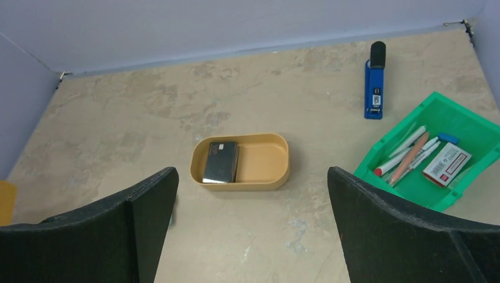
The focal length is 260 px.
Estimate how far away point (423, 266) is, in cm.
6.6
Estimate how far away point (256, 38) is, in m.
0.651
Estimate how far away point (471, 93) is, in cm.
46.8
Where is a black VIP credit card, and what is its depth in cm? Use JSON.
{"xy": [219, 174], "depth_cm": 48.2}
